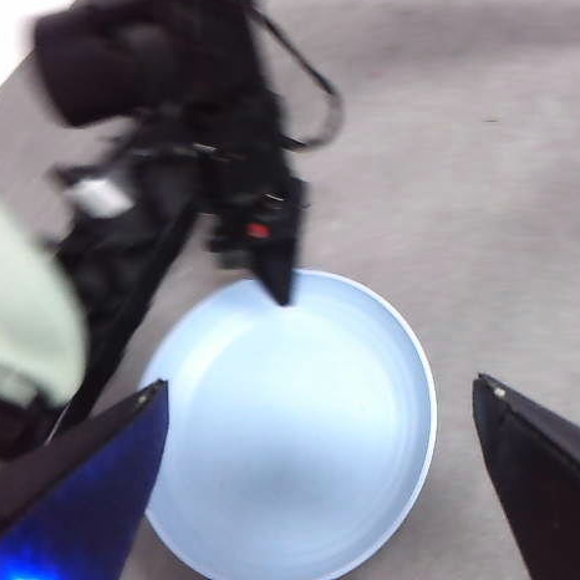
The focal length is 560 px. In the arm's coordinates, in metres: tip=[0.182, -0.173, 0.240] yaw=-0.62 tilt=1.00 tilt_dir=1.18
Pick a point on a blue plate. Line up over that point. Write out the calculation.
Blue plate: at (300, 443)
Going straight down, the gripper lands at: (461, 554)
Offset right in the picture ≈ -0.092 m
Offset up in the picture ≈ 0.068 m
Picture right, in the arm's axes = (cos(yaw), sin(yaw)) = (cos(-0.62), sin(-0.62)) = (0.814, -0.581)
Picture up, in the arm's axes = (-sin(yaw), cos(yaw)) = (0.581, 0.814)
Move = offset right × picture right + offset up × picture up = -0.092 × (0.814, -0.581) + 0.068 × (0.581, 0.814) = (-0.035, 0.109) m
Goal = tip + move = (0.182, -0.173) + (-0.035, 0.109) = (0.147, -0.064) m
Length of the move = √((-0.035)² + 0.109²) = 0.114 m
Lined up already (within 0.02 m)? 0.114 ≥ 0.02, so no
